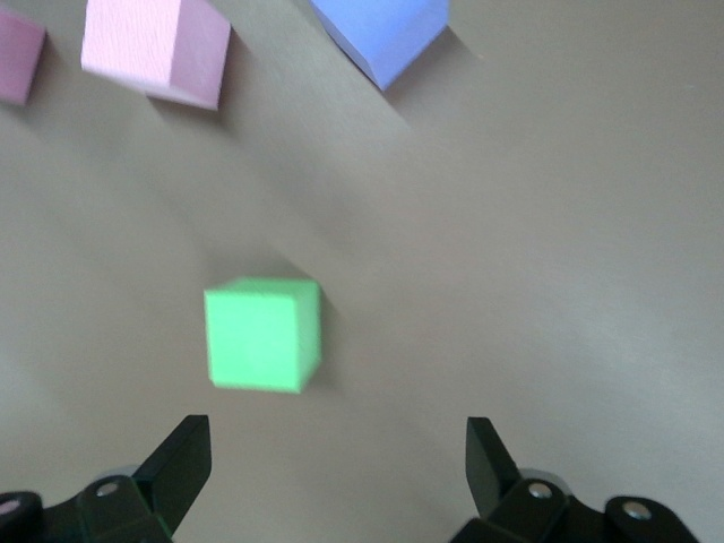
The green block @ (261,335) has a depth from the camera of 11.0 inches.
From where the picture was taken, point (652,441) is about 12.3 inches away.
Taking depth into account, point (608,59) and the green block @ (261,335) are 11.2 inches apart.
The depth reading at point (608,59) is 11.0 inches.
